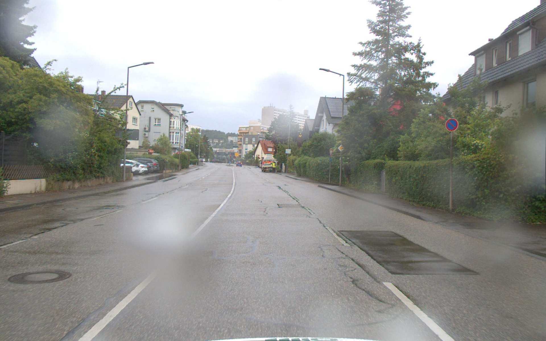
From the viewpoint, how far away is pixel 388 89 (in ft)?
104

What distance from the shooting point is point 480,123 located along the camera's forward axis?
17.4m

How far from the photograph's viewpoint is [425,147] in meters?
20.1

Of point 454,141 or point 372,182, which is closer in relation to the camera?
point 454,141

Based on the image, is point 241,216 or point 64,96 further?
point 64,96

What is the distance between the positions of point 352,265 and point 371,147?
23.1m

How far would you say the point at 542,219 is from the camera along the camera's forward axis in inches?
524

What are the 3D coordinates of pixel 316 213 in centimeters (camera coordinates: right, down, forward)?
(132, 148, 1553)

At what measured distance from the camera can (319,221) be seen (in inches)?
521

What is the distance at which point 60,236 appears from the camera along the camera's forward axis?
10.0 metres

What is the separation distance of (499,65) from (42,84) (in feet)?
72.1

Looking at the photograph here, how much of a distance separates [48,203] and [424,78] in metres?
28.2

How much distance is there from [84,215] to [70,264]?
287 inches

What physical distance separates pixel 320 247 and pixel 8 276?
5.29 metres

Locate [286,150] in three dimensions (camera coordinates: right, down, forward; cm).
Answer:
(141, -251, 7133)

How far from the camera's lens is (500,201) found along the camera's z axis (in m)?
13.6

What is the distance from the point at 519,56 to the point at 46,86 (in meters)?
21.8

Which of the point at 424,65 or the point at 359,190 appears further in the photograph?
the point at 424,65

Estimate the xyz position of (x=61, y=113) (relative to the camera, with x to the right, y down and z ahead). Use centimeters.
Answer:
(-993, -236, 2109)

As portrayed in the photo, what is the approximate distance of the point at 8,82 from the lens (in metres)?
20.8

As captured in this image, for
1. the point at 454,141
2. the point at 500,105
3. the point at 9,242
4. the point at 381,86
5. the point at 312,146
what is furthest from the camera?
the point at 312,146

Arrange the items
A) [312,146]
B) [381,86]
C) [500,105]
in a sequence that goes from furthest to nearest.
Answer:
[312,146], [381,86], [500,105]

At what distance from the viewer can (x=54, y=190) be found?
2230cm
